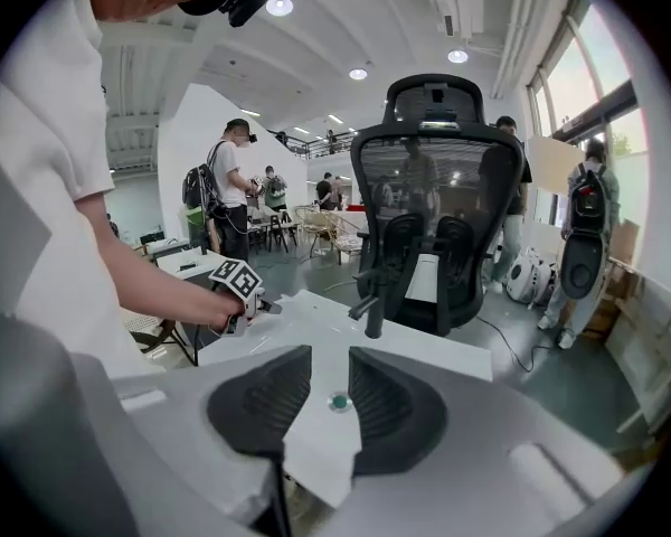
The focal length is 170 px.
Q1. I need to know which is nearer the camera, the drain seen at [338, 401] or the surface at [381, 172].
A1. The drain seen at [338, 401]

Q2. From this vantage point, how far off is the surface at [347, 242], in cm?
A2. Approx. 134.1 centimetres

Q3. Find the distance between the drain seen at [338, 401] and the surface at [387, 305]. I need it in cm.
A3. Approx. 38.1 centimetres

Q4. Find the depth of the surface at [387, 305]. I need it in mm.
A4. Approx. 589 millimetres

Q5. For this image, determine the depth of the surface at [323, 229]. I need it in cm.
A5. Approx. 198.5 centimetres

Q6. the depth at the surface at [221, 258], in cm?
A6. Approx. 100.3 centimetres

